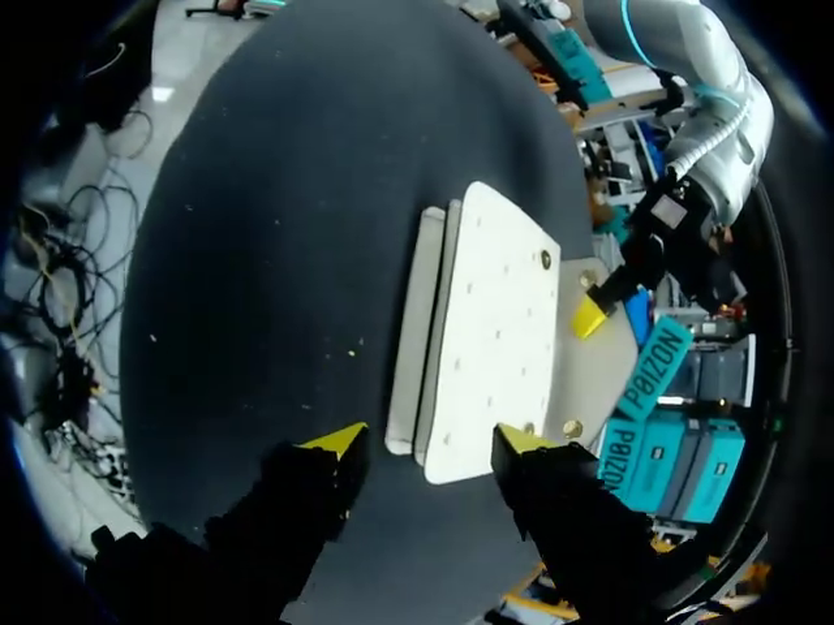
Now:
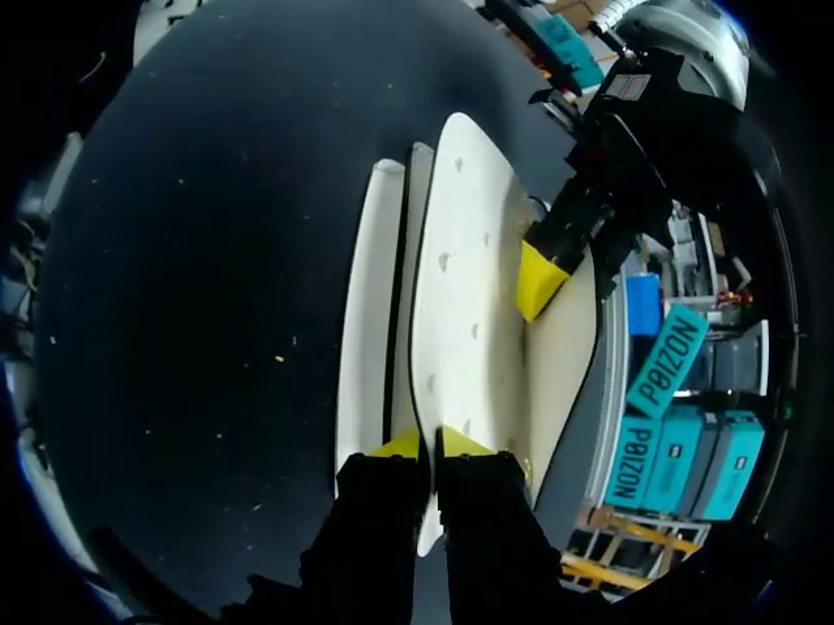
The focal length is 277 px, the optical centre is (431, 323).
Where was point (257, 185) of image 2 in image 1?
[344, 225]
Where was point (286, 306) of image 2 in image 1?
[365, 314]
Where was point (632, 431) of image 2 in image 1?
[617, 432]
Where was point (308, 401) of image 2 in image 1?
[375, 379]
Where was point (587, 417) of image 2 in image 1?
hidden
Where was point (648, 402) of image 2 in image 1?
[632, 406]
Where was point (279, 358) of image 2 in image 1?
[360, 349]
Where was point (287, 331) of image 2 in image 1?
[366, 331]
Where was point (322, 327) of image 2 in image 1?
[388, 329]
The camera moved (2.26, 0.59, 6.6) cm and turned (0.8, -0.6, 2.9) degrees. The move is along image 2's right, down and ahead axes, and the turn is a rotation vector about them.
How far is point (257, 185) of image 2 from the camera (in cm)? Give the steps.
Match in image 1: (344, 225)
Lens distortion: too large to triangulate
Depth by eye: about 9.5 cm
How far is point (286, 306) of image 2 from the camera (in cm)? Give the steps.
Match in image 1: (365, 314)
Lens distortion: too large to triangulate
Depth by eye: about 10.7 cm
